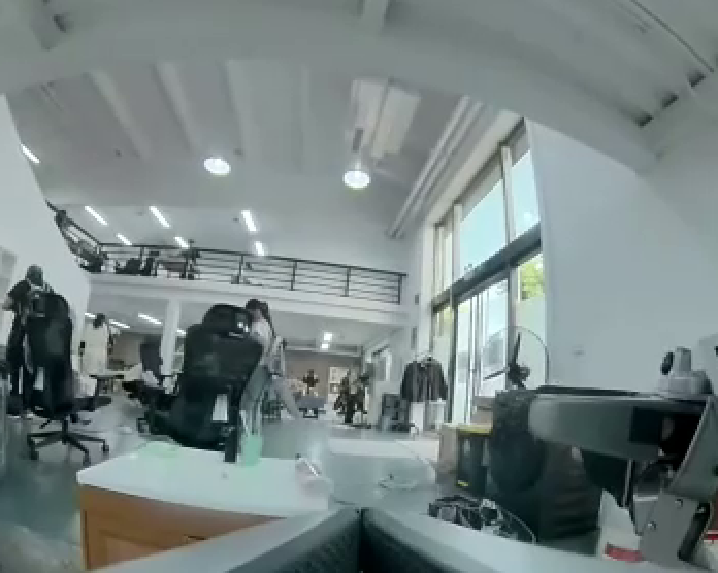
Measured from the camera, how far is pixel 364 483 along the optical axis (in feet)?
7.460

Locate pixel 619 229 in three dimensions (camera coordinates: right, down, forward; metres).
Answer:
(2.066, -0.554, 2.132)

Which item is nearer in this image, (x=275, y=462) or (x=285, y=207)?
(x=275, y=462)

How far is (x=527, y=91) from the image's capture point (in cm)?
169.0

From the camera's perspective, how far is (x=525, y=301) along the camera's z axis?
3.821 m

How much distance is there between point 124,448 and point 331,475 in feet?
6.425

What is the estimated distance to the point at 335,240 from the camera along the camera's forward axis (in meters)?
8.215

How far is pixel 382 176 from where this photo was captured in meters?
7.375

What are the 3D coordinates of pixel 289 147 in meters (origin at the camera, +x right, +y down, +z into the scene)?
(-1.573, -3.275, 7.192)

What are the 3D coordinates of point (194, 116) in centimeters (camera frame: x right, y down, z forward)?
(-348.6, -384.5, 626.2)

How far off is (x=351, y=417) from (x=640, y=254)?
6591 mm

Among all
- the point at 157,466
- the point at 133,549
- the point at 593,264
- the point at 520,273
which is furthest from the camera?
the point at 520,273

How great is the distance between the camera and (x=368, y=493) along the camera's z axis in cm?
204.2

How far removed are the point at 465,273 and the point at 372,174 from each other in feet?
11.305

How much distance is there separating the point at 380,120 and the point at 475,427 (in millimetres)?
5393

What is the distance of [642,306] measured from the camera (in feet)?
5.962

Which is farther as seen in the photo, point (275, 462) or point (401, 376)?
point (401, 376)

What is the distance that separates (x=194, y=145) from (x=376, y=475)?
790.7cm

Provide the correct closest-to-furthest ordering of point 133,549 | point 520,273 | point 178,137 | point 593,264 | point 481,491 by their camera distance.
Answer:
point 133,549
point 481,491
point 593,264
point 520,273
point 178,137

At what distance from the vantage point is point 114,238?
7.815 m

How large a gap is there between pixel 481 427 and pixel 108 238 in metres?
10.153

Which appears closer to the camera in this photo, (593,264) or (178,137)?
(593,264)

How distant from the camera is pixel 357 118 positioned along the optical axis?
217.89 inches
